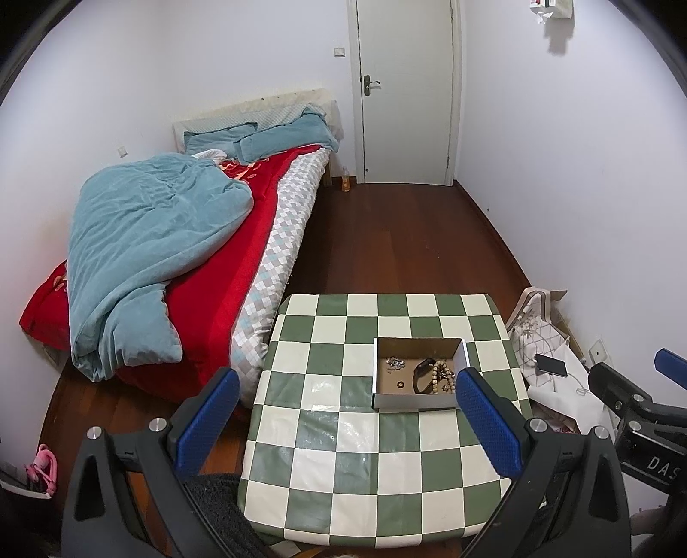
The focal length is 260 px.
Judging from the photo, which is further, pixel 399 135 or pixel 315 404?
pixel 399 135

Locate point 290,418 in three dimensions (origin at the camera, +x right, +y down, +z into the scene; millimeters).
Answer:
(-108, 246, 461)

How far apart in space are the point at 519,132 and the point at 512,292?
3.144 ft

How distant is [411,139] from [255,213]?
1780 millimetres

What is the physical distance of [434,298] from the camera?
2.196 feet

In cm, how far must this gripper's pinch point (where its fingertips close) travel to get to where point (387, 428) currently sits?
38.7

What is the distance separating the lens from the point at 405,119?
191.0 centimetres

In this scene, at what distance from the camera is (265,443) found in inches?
16.55

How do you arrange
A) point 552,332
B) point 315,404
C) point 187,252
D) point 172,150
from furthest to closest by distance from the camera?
point 172,150
point 552,332
point 187,252
point 315,404

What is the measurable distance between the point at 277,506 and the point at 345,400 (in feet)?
0.822

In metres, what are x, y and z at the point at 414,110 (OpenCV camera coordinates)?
(0.596, -1.568, 1.842)

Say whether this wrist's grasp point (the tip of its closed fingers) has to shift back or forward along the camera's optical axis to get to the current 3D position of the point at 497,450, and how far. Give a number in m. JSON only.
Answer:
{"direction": "back", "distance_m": 0.062}

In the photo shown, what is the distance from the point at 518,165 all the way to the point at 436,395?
147.9cm

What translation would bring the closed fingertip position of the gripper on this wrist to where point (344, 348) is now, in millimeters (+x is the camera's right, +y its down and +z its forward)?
(-4, 93, 446)

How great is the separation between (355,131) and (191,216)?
5.900ft

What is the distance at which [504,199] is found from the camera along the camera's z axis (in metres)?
1.420

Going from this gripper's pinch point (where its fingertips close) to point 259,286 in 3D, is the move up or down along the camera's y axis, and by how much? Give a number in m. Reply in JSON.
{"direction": "up", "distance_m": 0.050}

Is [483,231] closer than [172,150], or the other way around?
[483,231]

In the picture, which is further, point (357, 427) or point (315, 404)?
point (315, 404)

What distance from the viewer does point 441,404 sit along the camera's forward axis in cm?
43.8

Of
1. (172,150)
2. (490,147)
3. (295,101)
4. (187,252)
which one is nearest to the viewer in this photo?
(187,252)

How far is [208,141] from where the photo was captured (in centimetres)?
187.8

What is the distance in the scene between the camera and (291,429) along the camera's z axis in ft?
1.453

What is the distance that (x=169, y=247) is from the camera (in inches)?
25.58

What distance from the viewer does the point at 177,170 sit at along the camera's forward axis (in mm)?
1067

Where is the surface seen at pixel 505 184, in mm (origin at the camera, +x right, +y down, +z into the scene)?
(1033, -692, 1382)

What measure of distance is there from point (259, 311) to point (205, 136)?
2205 mm
